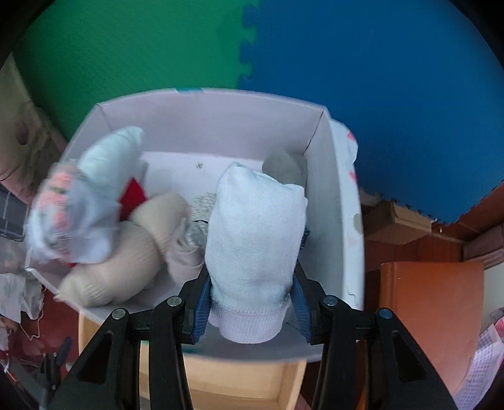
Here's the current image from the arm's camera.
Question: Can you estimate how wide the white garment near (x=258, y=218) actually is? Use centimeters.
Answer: Something like 4.7 centimeters.

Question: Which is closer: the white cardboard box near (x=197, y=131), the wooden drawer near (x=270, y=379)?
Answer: The white cardboard box, by the look of it.

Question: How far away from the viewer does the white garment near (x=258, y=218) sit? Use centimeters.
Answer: 8.7 centimeters, roughly.

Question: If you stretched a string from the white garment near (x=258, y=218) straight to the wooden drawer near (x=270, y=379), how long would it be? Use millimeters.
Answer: The distance is about 381 millimeters.

